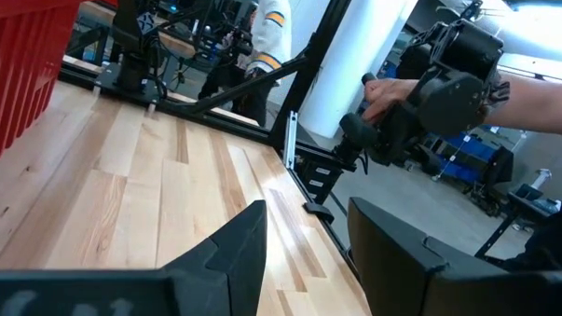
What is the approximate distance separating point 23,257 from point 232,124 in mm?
573

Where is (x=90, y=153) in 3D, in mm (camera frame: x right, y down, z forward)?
(-272, -7, 430)

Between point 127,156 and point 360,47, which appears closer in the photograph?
point 127,156

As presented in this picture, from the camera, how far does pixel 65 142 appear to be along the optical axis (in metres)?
0.43

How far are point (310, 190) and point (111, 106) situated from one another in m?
0.57

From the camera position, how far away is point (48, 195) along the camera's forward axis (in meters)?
0.33

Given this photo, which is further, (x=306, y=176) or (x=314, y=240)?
(x=306, y=176)

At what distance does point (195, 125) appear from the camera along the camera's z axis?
720 mm

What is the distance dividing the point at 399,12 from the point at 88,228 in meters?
5.13

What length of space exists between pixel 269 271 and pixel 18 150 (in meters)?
0.34

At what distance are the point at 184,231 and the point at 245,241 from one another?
12.95 inches

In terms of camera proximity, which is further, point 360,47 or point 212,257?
point 360,47

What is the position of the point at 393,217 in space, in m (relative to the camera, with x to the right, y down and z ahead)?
(0.032, 0.017, 0.085)

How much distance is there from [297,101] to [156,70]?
338 millimetres

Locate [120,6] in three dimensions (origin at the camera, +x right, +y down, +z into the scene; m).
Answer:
(-0.289, -0.272, 0.543)

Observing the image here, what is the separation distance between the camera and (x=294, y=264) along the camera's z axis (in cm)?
41.1

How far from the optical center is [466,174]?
522.0 centimetres

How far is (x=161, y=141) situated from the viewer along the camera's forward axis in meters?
0.56

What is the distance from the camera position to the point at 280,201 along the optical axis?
0.56 metres

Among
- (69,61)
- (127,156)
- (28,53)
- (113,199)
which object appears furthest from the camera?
(69,61)

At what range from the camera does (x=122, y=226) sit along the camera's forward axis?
334mm

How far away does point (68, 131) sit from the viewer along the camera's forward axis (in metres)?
0.45

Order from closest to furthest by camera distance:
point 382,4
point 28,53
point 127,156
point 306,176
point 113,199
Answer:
point 28,53 → point 113,199 → point 127,156 → point 306,176 → point 382,4
